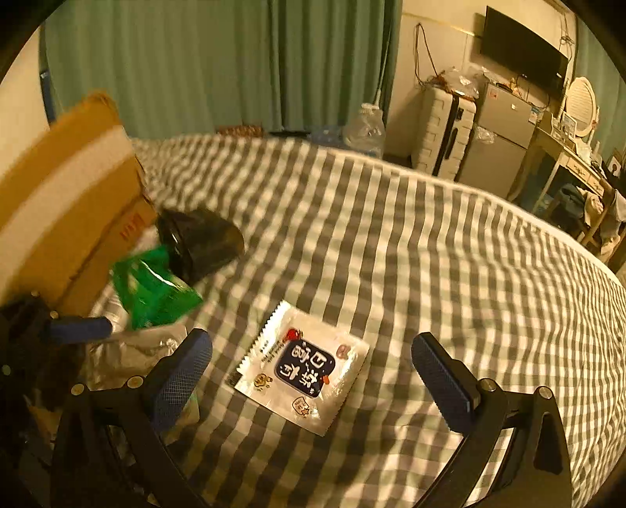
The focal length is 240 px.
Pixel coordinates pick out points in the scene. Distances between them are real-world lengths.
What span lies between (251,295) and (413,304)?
11.0 cm

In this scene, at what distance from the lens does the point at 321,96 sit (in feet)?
4.89

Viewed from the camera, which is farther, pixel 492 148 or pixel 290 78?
pixel 290 78

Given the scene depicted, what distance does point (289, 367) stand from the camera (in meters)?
0.13

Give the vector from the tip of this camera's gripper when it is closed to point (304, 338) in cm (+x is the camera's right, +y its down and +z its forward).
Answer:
(-0.6, 0.9, 1.0)

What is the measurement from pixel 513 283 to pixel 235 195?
10.49 inches

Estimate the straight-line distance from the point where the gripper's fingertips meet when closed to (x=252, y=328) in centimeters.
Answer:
4.3

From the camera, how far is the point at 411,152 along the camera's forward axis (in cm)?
145.2

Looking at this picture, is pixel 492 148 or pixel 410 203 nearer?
pixel 410 203

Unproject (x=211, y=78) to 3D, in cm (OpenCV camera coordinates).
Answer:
(-54.9, -100.3, 94.7)

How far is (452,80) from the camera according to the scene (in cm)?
87.8

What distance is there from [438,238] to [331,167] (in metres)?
0.12

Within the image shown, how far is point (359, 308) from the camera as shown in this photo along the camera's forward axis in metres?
0.15

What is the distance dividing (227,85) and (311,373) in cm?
158.7

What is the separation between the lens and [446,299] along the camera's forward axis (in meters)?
0.15

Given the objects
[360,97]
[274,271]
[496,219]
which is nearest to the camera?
[274,271]

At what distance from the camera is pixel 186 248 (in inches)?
5.47

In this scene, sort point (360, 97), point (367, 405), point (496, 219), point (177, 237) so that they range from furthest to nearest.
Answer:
1. point (360, 97)
2. point (496, 219)
3. point (177, 237)
4. point (367, 405)

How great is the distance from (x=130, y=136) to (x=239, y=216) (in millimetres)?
907

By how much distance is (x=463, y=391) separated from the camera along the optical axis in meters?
0.06

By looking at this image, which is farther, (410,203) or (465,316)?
(410,203)

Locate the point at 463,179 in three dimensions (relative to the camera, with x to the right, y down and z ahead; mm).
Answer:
(935, -511, 1216)

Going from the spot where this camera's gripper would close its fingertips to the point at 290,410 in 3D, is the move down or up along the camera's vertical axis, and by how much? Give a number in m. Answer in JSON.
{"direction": "down", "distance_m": 0.045}

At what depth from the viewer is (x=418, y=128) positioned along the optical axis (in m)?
1.27

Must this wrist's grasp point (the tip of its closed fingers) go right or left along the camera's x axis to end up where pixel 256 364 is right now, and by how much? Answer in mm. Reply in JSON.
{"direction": "left", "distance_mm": 34}

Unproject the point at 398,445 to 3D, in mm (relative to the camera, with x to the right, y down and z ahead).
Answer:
(47, 100, 98)

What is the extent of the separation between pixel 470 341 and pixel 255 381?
14.2cm
